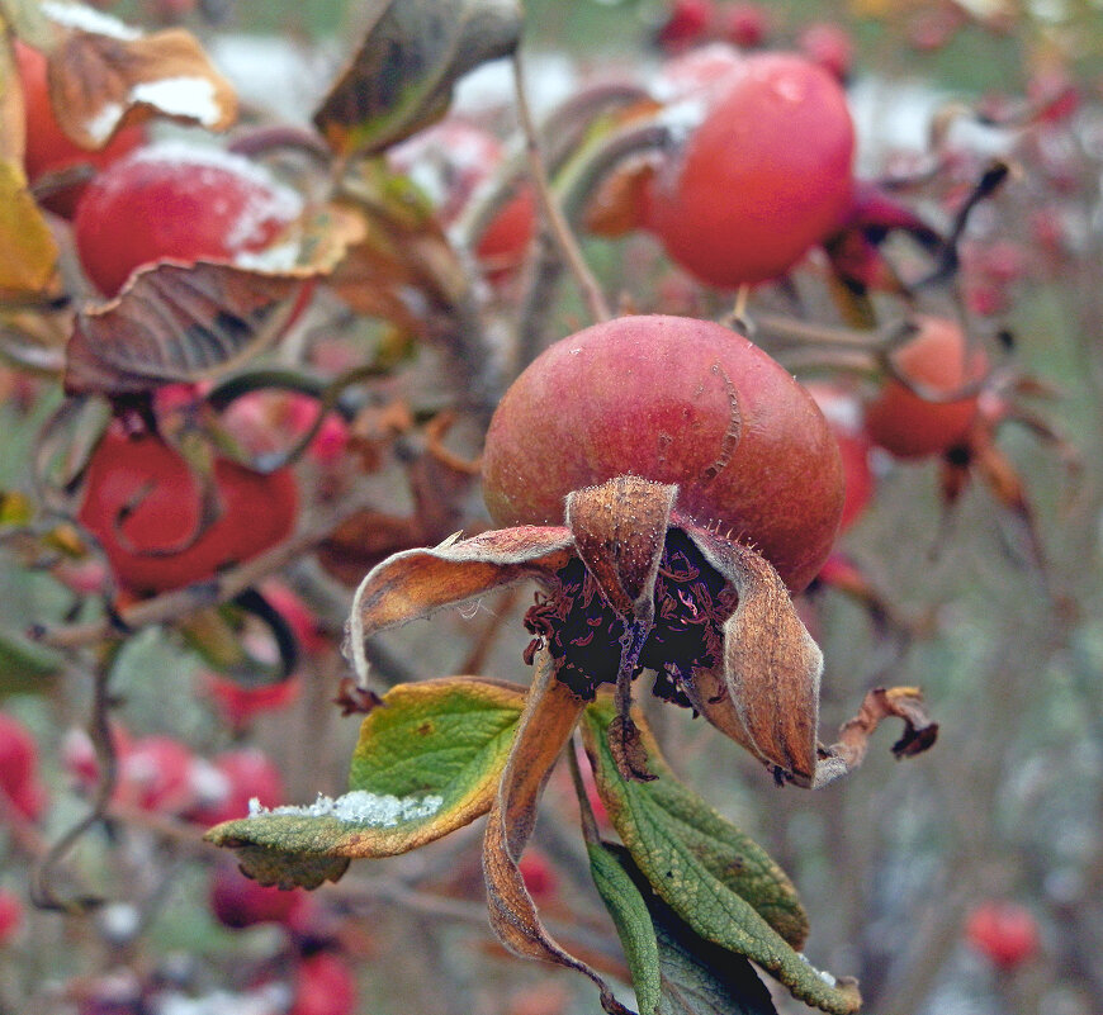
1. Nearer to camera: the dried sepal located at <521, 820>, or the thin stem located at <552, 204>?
dried sepal
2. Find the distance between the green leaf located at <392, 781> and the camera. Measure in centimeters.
11.9
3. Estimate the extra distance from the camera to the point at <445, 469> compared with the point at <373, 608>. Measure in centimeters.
5.5
